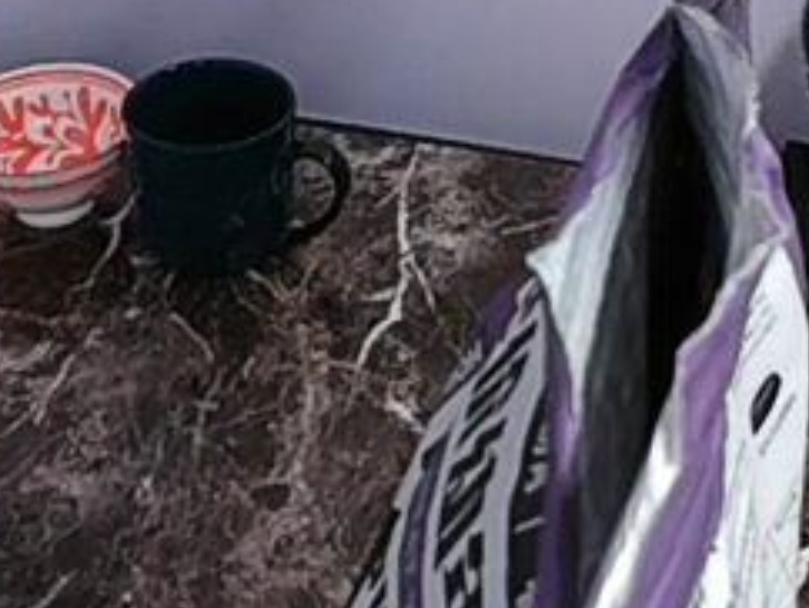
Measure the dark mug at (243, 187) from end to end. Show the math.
Real size ≈ 11.1 cm
Edge pixels: (225, 62), (255, 267)
Apparent size = sqrt((255 - 225)^2 + (267 - 62)^2) = 207 px
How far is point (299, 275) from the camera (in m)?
0.594
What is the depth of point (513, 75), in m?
0.746
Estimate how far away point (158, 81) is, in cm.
56.8
